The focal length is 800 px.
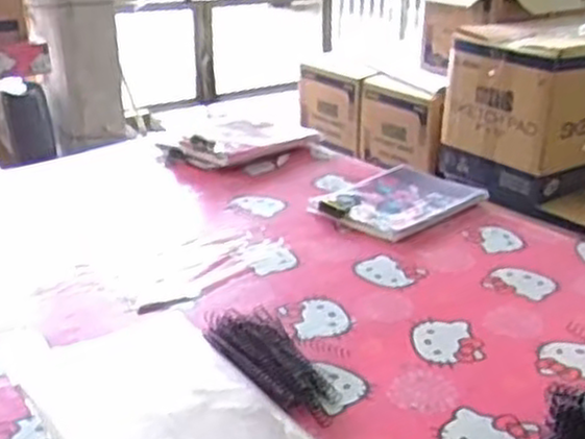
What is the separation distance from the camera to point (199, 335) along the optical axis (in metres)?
0.809

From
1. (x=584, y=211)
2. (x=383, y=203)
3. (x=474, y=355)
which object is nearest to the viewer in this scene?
(x=474, y=355)

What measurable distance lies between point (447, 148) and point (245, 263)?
1.331 m

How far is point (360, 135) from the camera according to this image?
98.81 inches

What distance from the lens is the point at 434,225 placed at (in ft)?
3.473

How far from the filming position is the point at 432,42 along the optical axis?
97.11 inches

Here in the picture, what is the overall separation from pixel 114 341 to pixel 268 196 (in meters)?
0.407

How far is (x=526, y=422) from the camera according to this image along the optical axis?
2.218 feet

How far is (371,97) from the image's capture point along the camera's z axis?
2456mm

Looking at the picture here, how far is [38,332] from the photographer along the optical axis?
0.809 meters

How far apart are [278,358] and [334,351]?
2.39 inches

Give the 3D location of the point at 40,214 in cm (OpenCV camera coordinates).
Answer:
(-36.0, -0.6, 116.1)

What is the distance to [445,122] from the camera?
2.148 m

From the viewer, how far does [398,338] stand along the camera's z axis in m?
0.802

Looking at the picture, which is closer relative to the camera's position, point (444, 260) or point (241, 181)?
point (444, 260)

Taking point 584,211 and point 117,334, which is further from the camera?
point 584,211

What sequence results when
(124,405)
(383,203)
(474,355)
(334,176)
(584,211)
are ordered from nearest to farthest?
(124,405) < (474,355) < (383,203) < (334,176) < (584,211)

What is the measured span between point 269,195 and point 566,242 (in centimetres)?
41.8

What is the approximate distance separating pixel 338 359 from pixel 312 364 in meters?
0.032

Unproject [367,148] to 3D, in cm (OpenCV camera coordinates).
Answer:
(23.6, -22.0, 250.4)

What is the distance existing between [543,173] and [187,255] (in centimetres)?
123.8

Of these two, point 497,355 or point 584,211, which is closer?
point 497,355

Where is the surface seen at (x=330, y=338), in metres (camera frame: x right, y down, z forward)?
(0.038, 0.121, 0.804)
